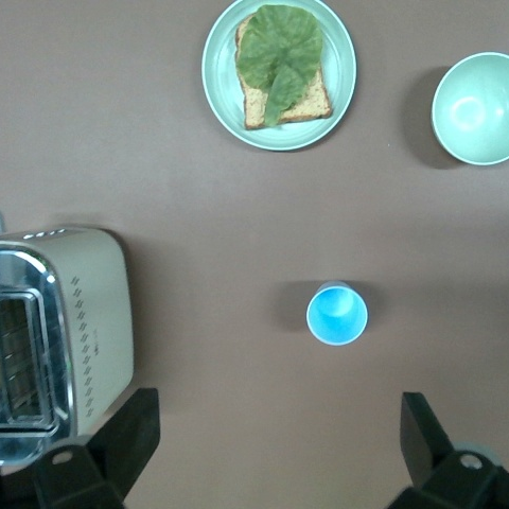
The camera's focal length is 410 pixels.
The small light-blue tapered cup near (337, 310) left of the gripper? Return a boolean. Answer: False
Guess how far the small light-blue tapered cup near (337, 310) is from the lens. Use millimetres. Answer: About 591 millimetres
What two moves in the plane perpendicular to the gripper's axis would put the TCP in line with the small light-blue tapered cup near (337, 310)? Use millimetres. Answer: Right: 54 millimetres; down: 49 millimetres
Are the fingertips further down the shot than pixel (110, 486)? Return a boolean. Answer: False
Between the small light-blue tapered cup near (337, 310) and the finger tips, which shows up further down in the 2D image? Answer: The finger tips
